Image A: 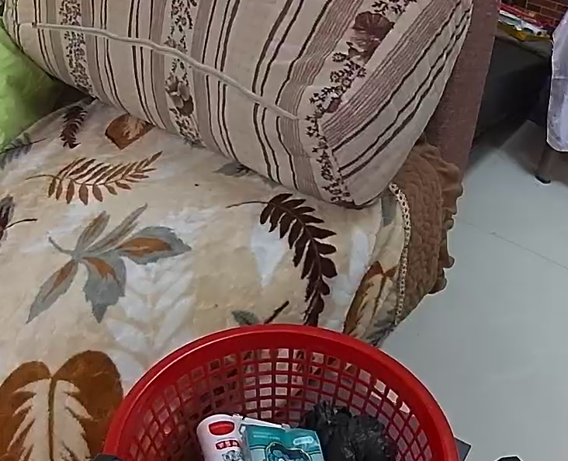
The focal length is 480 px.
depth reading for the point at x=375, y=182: 46.9 cm
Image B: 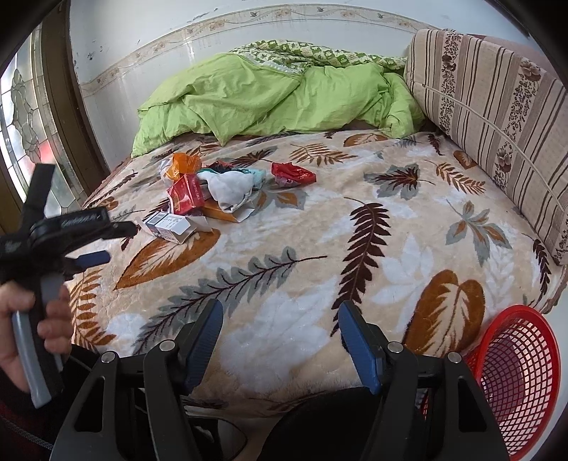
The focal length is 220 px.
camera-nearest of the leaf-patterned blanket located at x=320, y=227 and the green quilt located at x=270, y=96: The leaf-patterned blanket
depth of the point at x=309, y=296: 21.9 cm
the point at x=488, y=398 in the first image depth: 79.8 cm
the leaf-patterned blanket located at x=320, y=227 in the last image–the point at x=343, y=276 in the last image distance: 8.7 cm
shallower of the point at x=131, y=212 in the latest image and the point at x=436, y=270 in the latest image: The point at x=436, y=270 in the latest image
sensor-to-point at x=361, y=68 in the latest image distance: 54.4 cm
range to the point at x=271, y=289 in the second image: 23.1 cm
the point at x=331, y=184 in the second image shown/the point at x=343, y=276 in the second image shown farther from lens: The point at x=331, y=184 in the second image shown
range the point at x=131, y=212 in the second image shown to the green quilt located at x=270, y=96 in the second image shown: 52.2 cm
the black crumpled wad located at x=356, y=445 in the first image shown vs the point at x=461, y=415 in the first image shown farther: The point at x=461, y=415 in the first image shown
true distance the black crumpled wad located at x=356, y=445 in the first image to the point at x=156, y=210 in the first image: 31.4 cm
